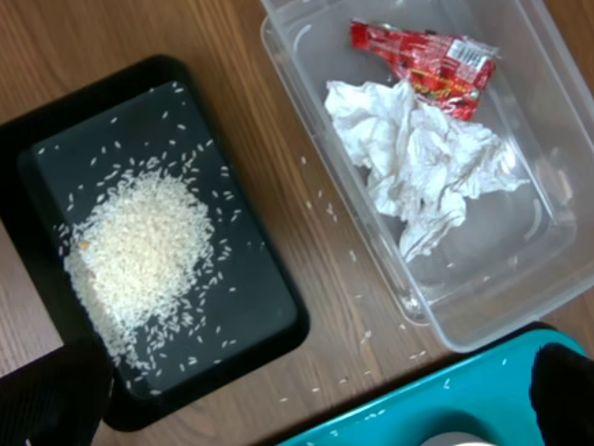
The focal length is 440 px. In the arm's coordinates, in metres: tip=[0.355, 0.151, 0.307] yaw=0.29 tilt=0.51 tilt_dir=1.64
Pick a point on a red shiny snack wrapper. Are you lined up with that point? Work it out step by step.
Red shiny snack wrapper: at (447, 66)
Spot straight below the gripper: (281, 253)
Offset right in the picture ~ 0.143 m
Offset up in the picture ~ 0.168 m
Picture right, in the arm's axes = (cos(yaw), sin(yaw)) = (cos(0.29), sin(0.29)) = (0.958, 0.286)
Picture up, in the arm's axes = (-sin(yaw), cos(yaw)) = (-0.286, 0.958)
Move = offset right * picture right + offset up * picture up = 0.143 * (0.958, 0.286) + 0.168 * (-0.286, 0.958) = (0.089, 0.202) m
New position = tip + move = (0.355, 0.151) + (0.089, 0.202) = (0.444, 0.353) m
Distance to move = sqrt(0.089**2 + 0.202**2) = 0.221 m
Lined up (within 0.02 m)? 0.221 >= 0.02, so no
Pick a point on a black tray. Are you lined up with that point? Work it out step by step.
Black tray: at (36, 153)
Spot straight below the gripper: (281, 253)
Offset right in the picture ~ -0.218 m
Offset up in the picture ~ 0.088 m
Picture right, in the arm's axes = (cos(yaw), sin(yaw)) = (cos(0.29), sin(0.29)) = (0.958, 0.286)
Picture up, in the arm's axes = (-sin(yaw), cos(yaw)) = (-0.286, 0.958)
Move = offset right * picture right + offset up * picture up = -0.218 * (0.958, 0.286) + 0.088 * (-0.286, 0.958) = (-0.234, 0.022) m
New position = tip + move = (0.355, 0.151) + (-0.234, 0.022) = (0.121, 0.173) m
Distance to move = sqrt((-0.234)**2 + 0.022**2) = 0.235 m
Lined up (within 0.02 m)? 0.235 >= 0.02, so no
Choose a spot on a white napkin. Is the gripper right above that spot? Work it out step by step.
White napkin: at (432, 156)
Spot straight below the gripper: (281, 253)
Offset right in the picture ~ 0.127 m
Offset up in the picture ~ 0.086 m
Picture right, in the arm's axes = (cos(yaw), sin(yaw)) = (cos(0.29), sin(0.29)) = (0.958, 0.286)
Picture up, in the arm's axes = (-sin(yaw), cos(yaw)) = (-0.286, 0.958)
Move = offset right * picture right + offset up * picture up = 0.127 * (0.958, 0.286) + 0.086 * (-0.286, 0.958) = (0.097, 0.119) m
New position = tip + move = (0.355, 0.151) + (0.097, 0.119) = (0.452, 0.270) m
Distance to move = sqrt(0.097**2 + 0.119**2) = 0.154 m
Lined up (within 0.02 m)? 0.154 >= 0.02, so no
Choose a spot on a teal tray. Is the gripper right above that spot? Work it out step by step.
Teal tray: at (472, 398)
Spot straight below the gripper: (281, 253)
Offset right in the picture ~ 0.182 m
Offset up in the picture ~ -0.137 m
Picture right, in the arm's axes = (cos(yaw), sin(yaw)) = (cos(0.29), sin(0.29)) = (0.958, 0.286)
Picture up, in the arm's axes = (-sin(yaw), cos(yaw)) = (-0.286, 0.958)
Move = offset right * picture right + offset up * picture up = 0.182 * (0.958, 0.286) + (-0.137) * (-0.286, 0.958) = (0.214, -0.079) m
New position = tip + move = (0.355, 0.151) + (0.214, -0.079) = (0.569, 0.072) m
Distance to move = sqrt(0.214**2 + (-0.079)**2) = 0.228 m
Lined up (within 0.02 m)? 0.228 >= 0.02, so no
